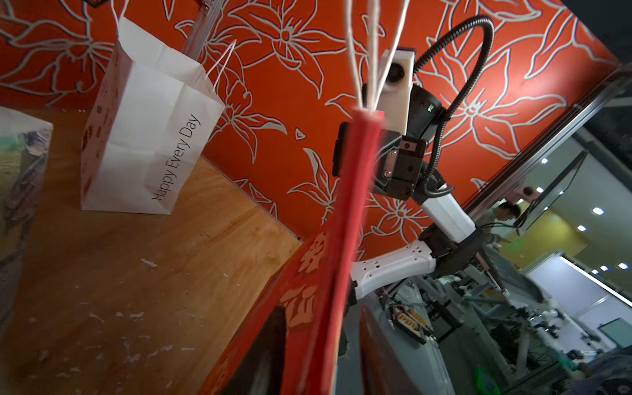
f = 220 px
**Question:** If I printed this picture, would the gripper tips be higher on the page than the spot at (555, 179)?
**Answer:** no

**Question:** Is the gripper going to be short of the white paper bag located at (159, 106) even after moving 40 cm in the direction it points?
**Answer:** no

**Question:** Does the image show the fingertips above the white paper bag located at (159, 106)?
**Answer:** no

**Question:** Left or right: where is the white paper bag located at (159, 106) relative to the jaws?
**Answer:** left

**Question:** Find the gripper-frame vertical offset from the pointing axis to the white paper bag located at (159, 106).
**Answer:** up: 4.1 cm

